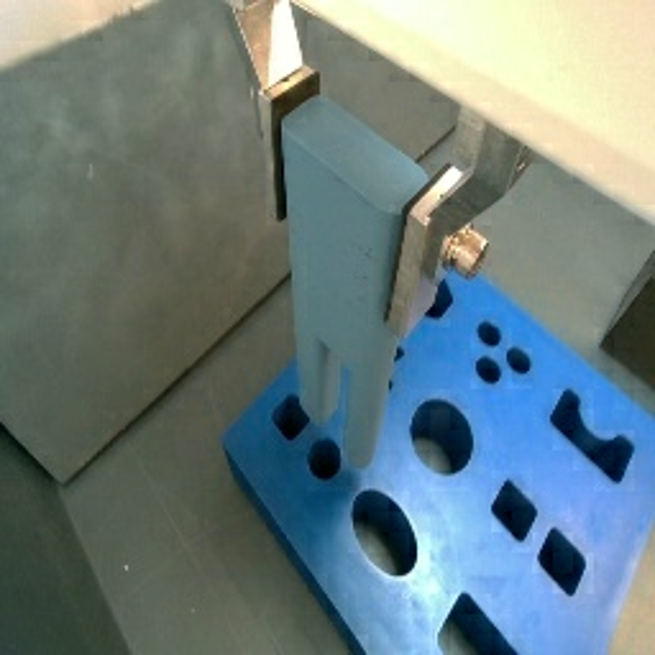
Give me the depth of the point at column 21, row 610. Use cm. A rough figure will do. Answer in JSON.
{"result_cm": 21}

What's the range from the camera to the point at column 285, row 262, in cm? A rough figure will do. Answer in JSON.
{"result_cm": 40}

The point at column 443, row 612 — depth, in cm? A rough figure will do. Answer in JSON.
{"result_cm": 23}

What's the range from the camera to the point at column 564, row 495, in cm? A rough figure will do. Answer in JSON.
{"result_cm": 26}

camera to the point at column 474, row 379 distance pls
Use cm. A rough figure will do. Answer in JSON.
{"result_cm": 30}

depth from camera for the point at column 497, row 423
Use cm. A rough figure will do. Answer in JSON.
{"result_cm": 28}

